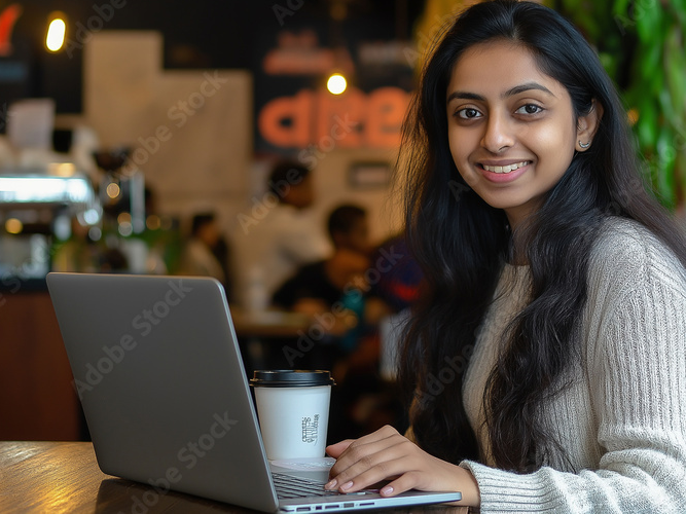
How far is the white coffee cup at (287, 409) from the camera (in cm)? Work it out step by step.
Edges: (291, 370), (291, 458)
Real size ≈ 11.9 cm
Size in the image = 458 − 370 = 88 px
Focal length ≈ 990 px
Distance = focal length × real size / size in the image = 990 × 11.9 / 88 = 133.9 cm
